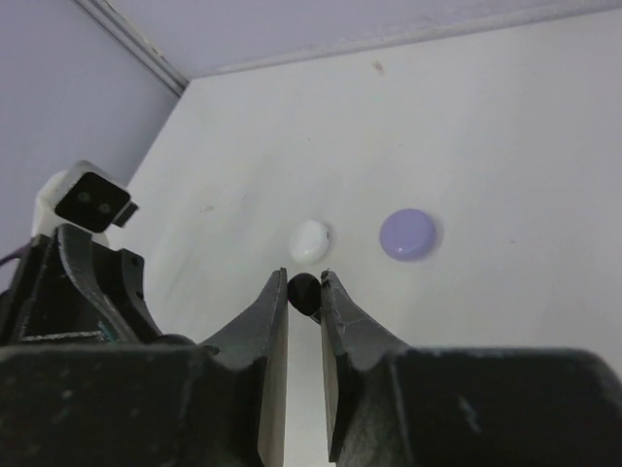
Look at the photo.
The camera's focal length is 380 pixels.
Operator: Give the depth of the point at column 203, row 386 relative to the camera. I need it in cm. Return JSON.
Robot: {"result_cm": 3.6}
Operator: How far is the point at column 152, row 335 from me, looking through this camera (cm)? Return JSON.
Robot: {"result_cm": 21.9}
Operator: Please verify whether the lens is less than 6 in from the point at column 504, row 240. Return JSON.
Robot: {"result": false}
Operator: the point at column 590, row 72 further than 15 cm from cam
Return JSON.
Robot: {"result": true}
